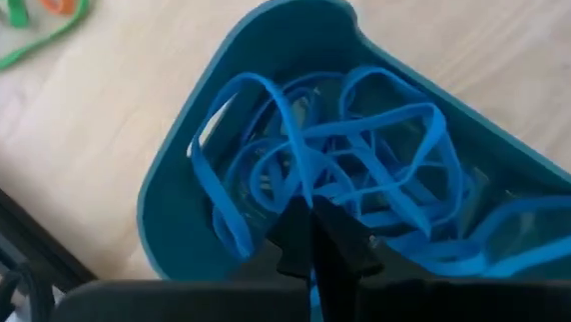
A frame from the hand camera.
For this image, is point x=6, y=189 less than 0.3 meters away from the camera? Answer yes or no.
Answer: yes
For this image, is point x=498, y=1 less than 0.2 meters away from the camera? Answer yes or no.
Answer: yes
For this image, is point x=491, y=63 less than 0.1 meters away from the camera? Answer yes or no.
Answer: no
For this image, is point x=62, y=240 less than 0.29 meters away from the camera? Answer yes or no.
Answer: yes
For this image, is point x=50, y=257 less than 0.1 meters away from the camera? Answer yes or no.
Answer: no
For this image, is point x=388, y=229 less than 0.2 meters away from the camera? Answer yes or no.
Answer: yes
